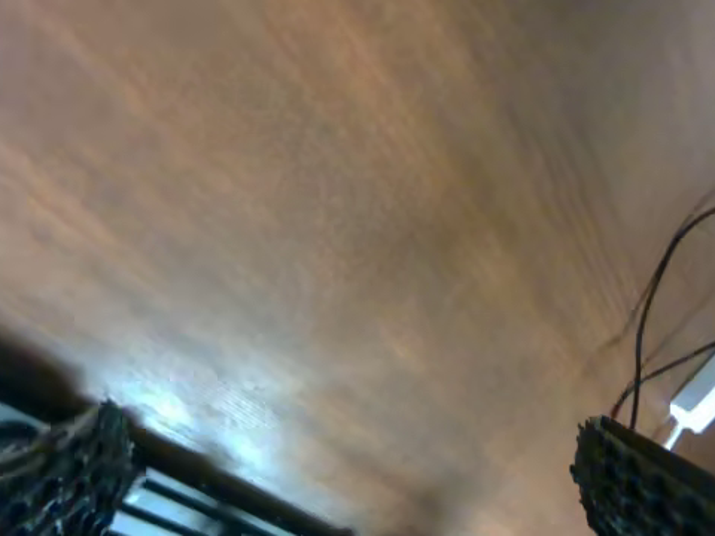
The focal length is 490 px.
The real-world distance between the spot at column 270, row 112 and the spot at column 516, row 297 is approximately 25 centimetres.
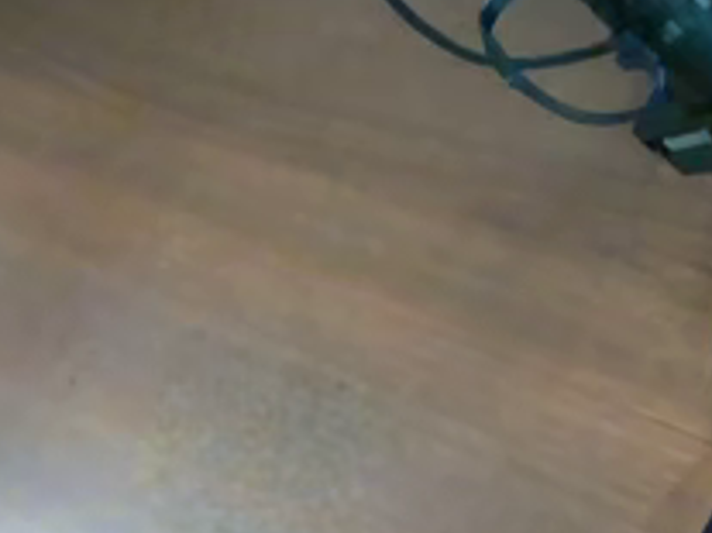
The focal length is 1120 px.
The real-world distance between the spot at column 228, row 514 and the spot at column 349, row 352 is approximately 9 centimetres.
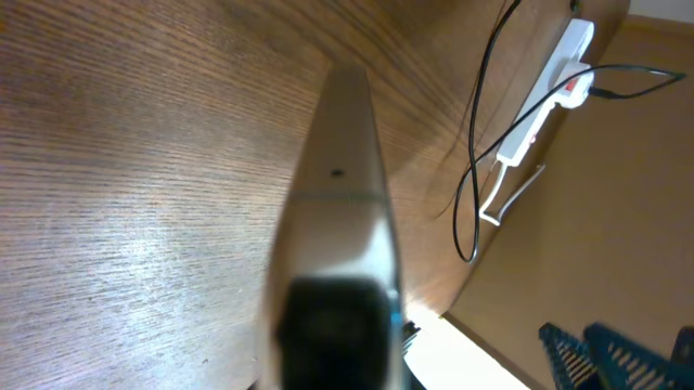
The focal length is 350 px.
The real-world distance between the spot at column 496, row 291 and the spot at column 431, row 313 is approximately 23 centimetres.
